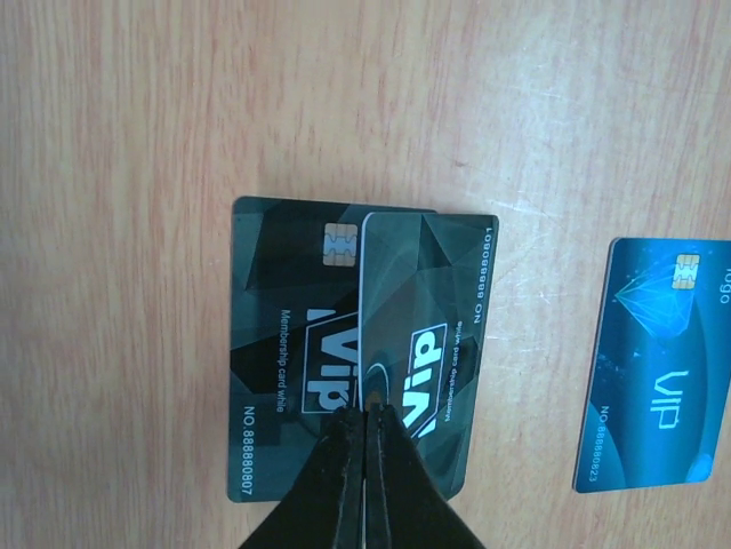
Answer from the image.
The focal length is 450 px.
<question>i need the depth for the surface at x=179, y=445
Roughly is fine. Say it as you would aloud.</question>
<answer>Twelve centimetres</answer>
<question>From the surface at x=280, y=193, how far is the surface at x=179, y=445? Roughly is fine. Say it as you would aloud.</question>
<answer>Seven centimetres</answer>
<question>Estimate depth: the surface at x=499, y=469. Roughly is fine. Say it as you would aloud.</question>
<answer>Fourteen centimetres</answer>
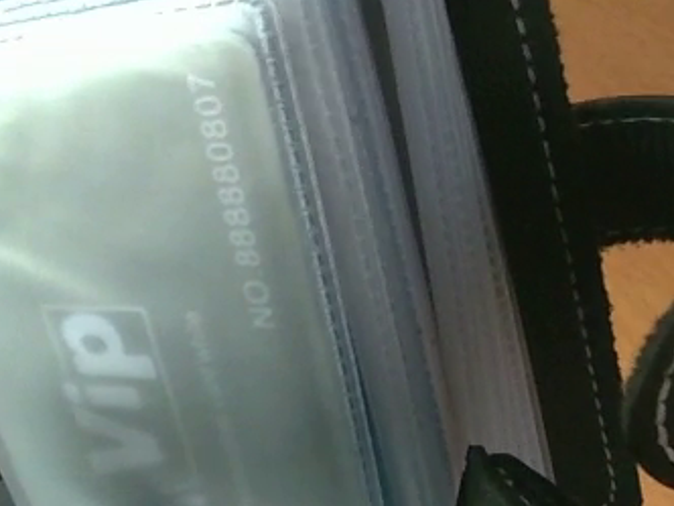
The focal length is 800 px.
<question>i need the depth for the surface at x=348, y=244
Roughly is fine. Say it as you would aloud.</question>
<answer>Eight centimetres</answer>
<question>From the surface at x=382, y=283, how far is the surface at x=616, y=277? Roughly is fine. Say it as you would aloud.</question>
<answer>Forty centimetres</answer>
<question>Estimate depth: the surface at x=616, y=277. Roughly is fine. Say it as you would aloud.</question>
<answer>Forty-six centimetres</answer>
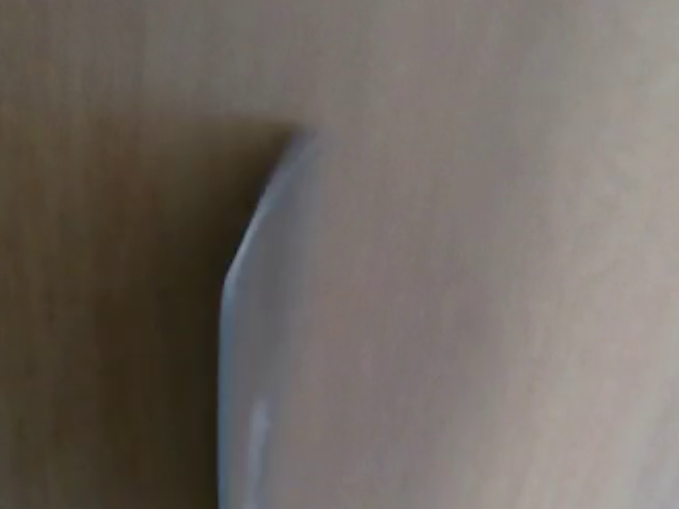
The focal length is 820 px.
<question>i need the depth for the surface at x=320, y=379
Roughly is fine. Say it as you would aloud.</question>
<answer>Fourteen centimetres</answer>
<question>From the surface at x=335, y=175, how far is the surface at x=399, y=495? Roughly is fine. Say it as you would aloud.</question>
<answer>Nine centimetres</answer>
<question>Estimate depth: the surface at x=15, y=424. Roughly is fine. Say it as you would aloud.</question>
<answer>Ten centimetres</answer>
